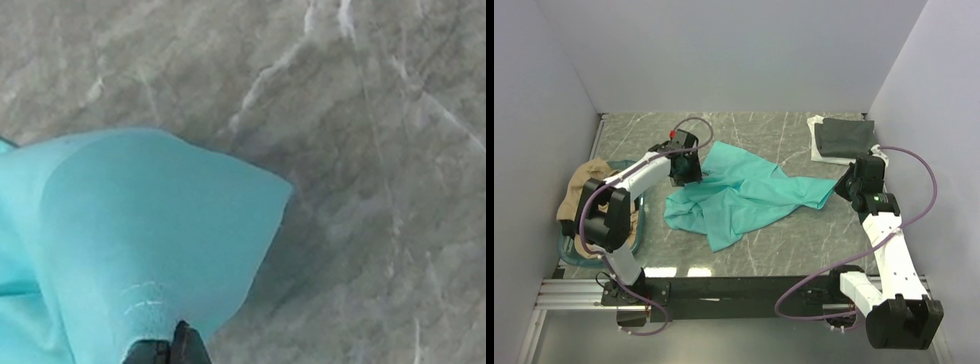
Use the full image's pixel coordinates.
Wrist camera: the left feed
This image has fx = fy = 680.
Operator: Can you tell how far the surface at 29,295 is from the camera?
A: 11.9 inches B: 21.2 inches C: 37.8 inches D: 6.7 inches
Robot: A: 11.9 inches
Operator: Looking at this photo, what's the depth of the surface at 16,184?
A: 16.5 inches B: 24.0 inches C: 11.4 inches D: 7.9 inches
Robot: C: 11.4 inches
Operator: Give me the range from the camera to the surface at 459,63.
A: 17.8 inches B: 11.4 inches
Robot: B: 11.4 inches
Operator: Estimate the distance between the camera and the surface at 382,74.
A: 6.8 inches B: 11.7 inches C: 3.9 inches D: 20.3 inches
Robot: B: 11.7 inches
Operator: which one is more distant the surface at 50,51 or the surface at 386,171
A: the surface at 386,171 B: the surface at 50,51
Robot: B: the surface at 50,51
